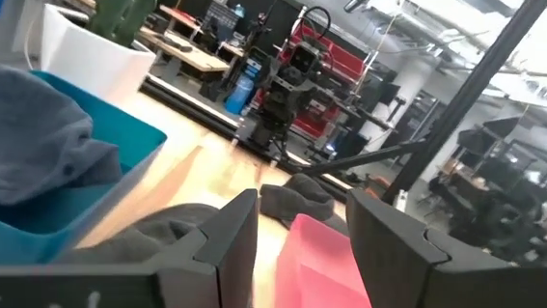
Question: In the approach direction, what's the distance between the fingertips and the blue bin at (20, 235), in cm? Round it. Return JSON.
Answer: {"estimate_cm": 7}

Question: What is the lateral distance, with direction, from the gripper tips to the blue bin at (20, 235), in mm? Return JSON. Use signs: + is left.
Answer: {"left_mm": 174}

